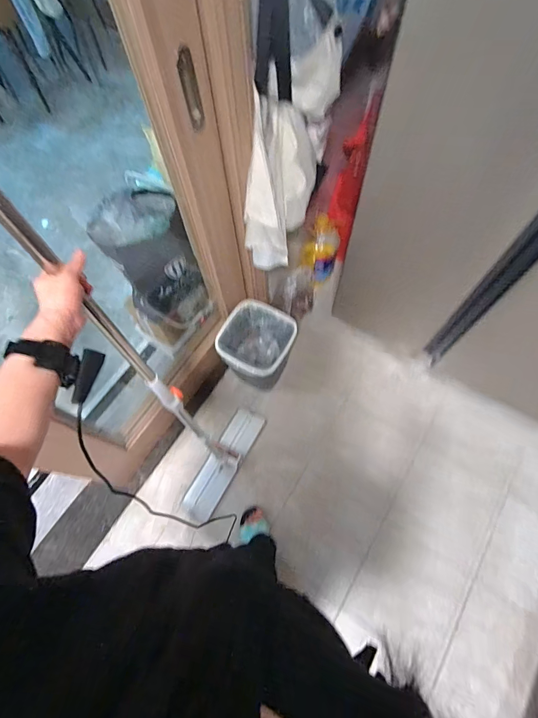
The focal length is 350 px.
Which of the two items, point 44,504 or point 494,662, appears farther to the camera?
point 44,504

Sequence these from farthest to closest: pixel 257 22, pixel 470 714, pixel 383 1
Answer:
1. pixel 470 714
2. pixel 383 1
3. pixel 257 22

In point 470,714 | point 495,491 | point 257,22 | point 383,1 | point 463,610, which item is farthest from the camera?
point 495,491

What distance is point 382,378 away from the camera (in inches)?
54.92

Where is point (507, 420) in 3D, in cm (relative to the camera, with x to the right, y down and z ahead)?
(83.6, 21.5, 130.6)

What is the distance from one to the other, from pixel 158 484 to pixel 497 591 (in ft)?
3.704

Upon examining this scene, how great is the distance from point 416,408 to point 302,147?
3.267ft

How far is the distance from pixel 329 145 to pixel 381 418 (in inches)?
41.60

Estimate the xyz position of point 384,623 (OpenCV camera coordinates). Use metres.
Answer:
(0.338, 0.787, 1.099)

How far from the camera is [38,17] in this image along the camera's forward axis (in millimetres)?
1797

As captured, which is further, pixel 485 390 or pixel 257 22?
pixel 485 390

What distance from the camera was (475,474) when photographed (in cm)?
127.7

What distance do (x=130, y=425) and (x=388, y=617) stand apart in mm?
986

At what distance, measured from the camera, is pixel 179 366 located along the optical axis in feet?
4.076

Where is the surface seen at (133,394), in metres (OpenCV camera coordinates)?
(-0.545, 0.138, 1.388)

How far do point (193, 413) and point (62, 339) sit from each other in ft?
3.237

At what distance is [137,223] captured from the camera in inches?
37.51

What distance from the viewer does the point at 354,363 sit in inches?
55.91

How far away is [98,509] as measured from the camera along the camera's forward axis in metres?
1.221

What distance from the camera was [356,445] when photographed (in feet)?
4.345

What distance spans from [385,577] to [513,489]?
1.731ft

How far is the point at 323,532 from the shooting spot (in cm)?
121.3

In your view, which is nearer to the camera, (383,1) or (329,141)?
(383,1)
